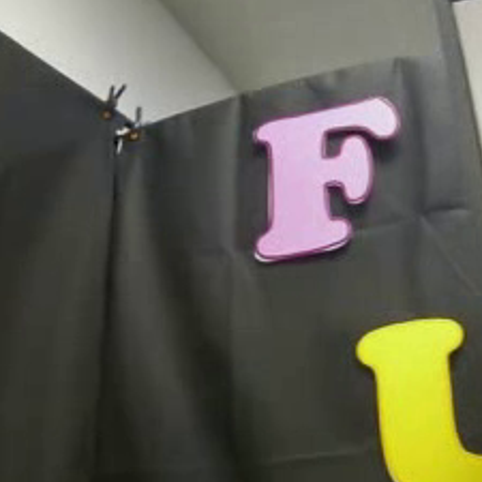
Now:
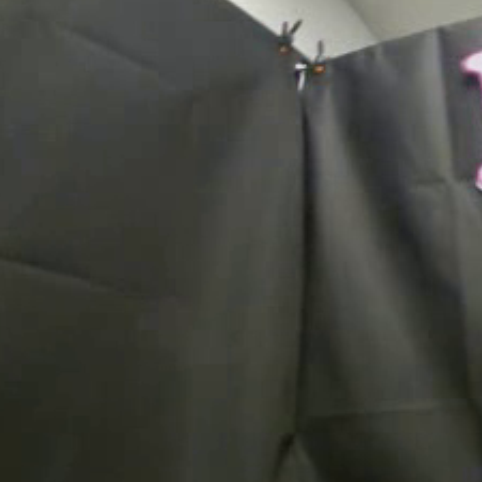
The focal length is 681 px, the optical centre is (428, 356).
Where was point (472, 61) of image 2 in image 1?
[263, 130]
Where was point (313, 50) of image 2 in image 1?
[133, 115]
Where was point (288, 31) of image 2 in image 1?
[113, 96]
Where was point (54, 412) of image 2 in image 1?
out of view
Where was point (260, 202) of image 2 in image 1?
[69, 269]
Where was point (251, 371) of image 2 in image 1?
[54, 432]
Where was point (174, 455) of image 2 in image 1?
out of view
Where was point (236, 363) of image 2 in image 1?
[40, 424]
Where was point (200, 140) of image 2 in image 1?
[14, 210]
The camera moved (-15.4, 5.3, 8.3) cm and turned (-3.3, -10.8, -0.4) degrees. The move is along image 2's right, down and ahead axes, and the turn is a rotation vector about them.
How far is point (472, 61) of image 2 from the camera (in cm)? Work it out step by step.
Same point in image 1: (263, 130)
Lens distortion: too large to triangulate
Depth ≈ 113.6 cm
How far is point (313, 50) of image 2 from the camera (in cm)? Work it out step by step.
Same point in image 1: (133, 115)
Lens distortion: too large to triangulate
Depth ≈ 145.2 cm
